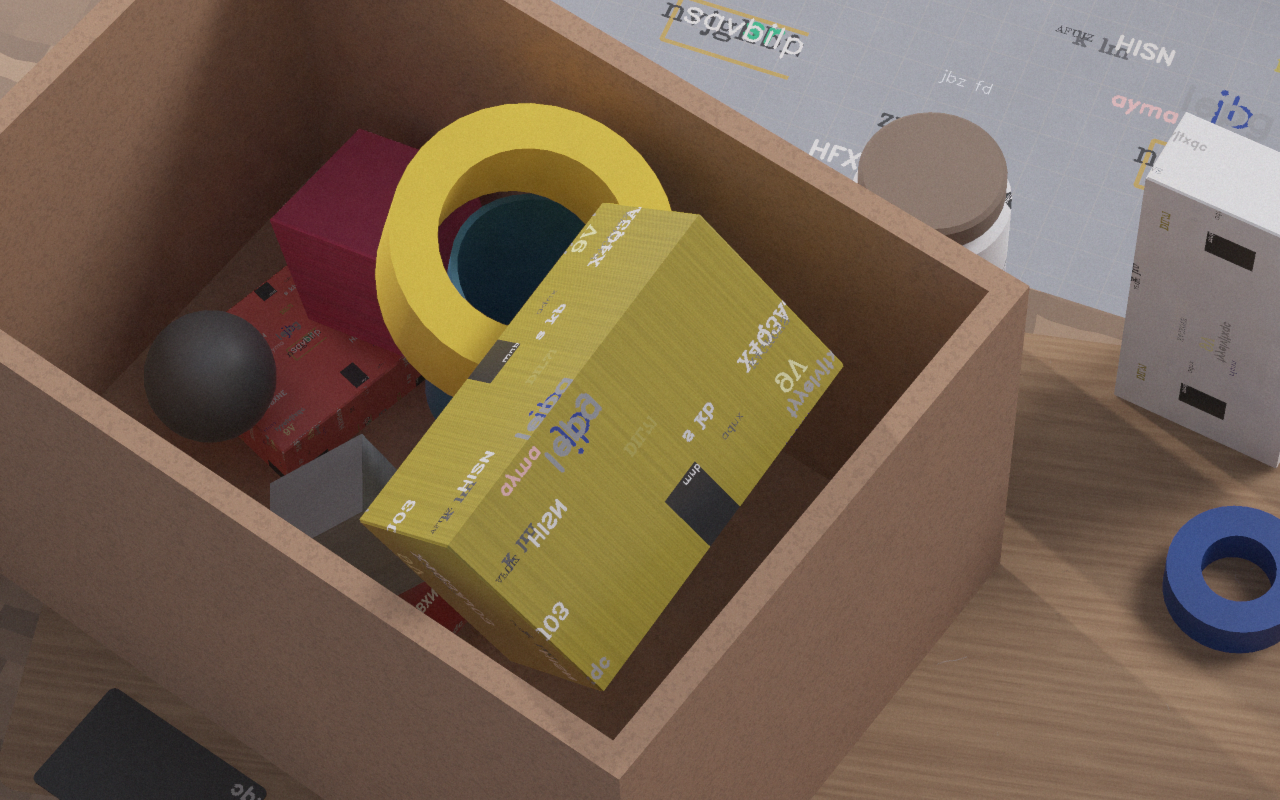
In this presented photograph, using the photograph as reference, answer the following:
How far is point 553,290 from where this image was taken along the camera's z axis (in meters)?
1.500

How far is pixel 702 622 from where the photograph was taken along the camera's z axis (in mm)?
1682

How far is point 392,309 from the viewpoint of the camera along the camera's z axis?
5.092 feet

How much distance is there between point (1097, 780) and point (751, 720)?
205 millimetres

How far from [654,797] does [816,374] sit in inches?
6.86

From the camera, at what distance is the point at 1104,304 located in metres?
2.602

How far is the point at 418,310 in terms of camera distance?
5.003ft

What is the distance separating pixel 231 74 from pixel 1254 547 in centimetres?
48.3

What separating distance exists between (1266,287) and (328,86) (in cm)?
42.9

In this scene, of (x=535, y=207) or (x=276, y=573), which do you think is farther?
(x=535, y=207)

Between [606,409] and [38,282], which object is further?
[38,282]

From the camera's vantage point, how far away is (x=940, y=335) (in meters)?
1.558

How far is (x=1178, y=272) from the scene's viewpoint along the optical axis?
1635 millimetres

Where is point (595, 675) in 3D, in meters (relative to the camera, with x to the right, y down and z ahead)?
(-0.017, 0.102, 1.461)

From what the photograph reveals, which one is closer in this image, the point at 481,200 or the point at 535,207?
the point at 535,207

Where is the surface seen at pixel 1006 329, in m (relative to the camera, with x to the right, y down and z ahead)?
(0.141, -0.027, 1.513)

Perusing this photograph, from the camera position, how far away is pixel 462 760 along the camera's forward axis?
1.498 m
